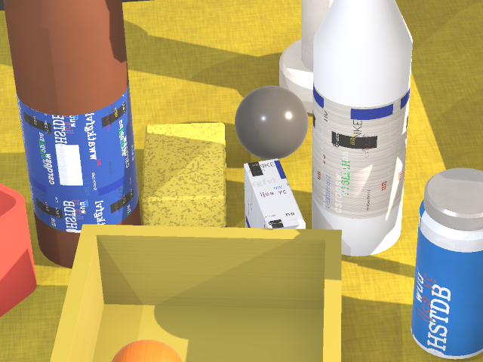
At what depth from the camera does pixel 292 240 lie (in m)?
1.054

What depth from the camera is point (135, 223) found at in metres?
1.152

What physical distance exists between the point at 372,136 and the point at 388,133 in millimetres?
14

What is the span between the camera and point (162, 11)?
147.2 cm

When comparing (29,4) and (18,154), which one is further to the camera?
(18,154)

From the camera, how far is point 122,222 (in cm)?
113.3

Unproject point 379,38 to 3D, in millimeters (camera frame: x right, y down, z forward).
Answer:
(103, -106, 1033)

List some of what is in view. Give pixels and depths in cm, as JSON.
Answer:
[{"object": "ball", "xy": [271, 122], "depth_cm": 121.4}, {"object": "jar", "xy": [450, 265], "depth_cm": 99.1}]

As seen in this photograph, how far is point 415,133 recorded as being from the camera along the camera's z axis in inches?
50.68

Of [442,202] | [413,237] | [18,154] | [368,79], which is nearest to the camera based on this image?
[442,202]

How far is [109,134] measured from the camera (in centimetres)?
107.5

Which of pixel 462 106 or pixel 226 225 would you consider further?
pixel 462 106

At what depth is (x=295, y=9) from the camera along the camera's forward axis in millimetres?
1469

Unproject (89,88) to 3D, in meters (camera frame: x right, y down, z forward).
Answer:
(-0.114, -0.069, 1.040)

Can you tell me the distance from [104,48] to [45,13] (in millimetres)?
54

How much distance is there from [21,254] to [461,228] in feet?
1.150

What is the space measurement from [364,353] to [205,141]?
0.851 feet

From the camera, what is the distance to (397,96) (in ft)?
3.495
